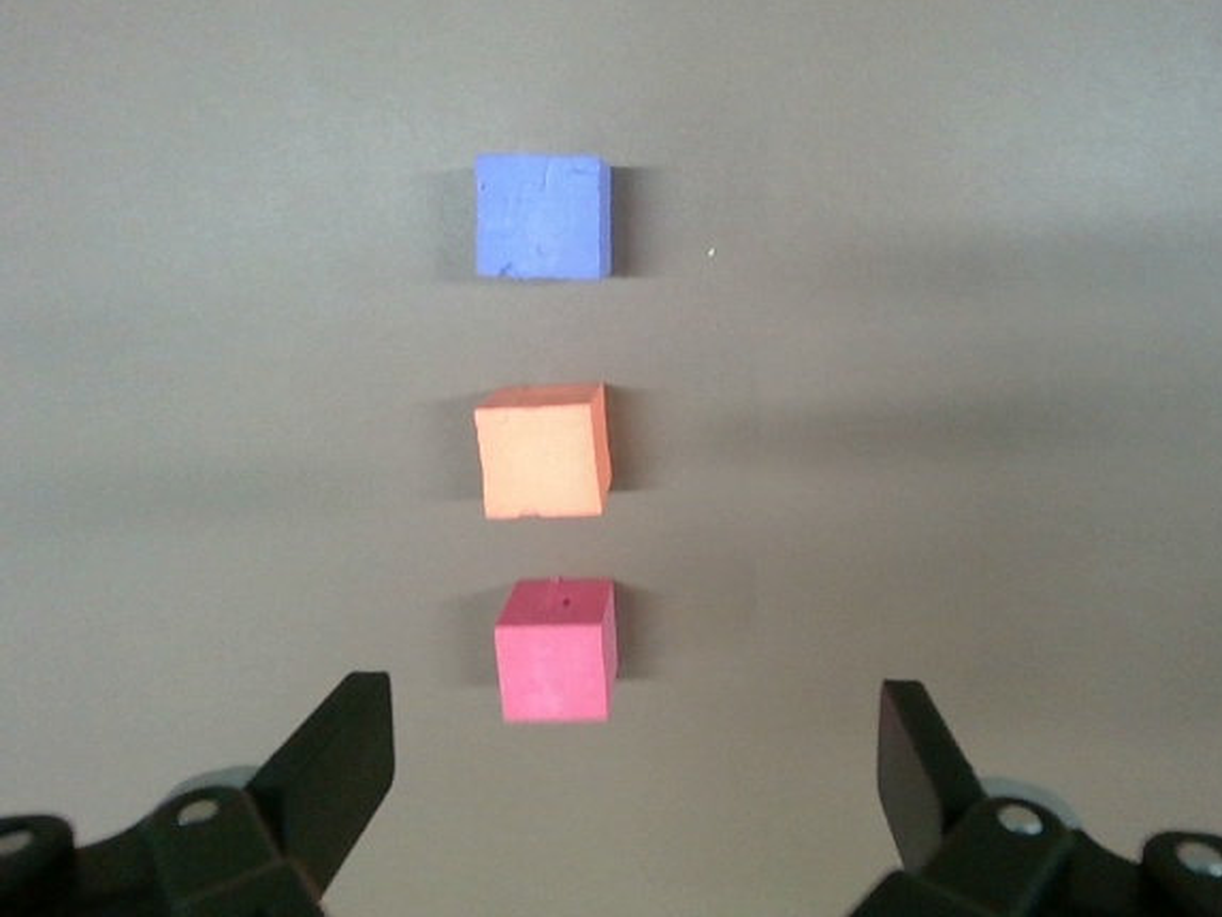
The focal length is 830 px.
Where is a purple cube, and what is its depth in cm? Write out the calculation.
Pixel: (542, 203)
Edges: (478, 216), (608, 216)
Size in pixels = 608 - 478 = 130 px
True size ≈ 6.3 cm
Depth = focal length * true size / size in pixels = 830 * 6.3 / 130 = 40.2 cm
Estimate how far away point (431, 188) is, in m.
0.46
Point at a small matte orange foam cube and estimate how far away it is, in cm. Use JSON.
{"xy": [542, 436], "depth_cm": 42.7}
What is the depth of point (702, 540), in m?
0.50
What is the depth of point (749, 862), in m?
0.56
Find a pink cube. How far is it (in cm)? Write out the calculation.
Pixel: (557, 628)
Edges: (556, 578), (556, 721)
Size in pixels = 721 - 578 = 143 px
True size ≈ 8.2 cm
Depth = focal length * true size / size in pixels = 830 * 8.2 / 143 = 47.6 cm
